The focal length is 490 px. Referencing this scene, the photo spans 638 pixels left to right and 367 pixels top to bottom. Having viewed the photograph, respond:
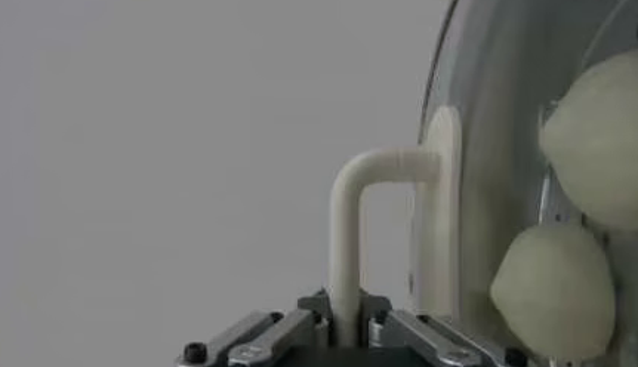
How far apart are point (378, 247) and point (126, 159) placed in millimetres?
302

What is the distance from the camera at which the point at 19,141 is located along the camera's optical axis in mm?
549

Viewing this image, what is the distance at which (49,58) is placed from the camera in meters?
0.55

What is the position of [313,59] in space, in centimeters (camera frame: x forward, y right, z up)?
(54.1, -0.7, 13.7)

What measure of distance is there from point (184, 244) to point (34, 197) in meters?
0.18

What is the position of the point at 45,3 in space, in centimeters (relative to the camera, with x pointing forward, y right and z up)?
(54.8, -31.0, 20.3)

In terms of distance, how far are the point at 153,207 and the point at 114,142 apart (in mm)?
86

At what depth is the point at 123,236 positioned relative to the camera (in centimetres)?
55.2

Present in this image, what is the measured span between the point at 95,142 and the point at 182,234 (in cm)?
14.4

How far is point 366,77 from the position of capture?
540 mm

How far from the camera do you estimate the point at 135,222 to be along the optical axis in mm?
553

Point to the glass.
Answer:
(632, 136)

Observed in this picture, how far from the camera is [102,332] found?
0.54m

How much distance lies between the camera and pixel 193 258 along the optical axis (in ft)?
1.79

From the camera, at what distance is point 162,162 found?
55.6 cm
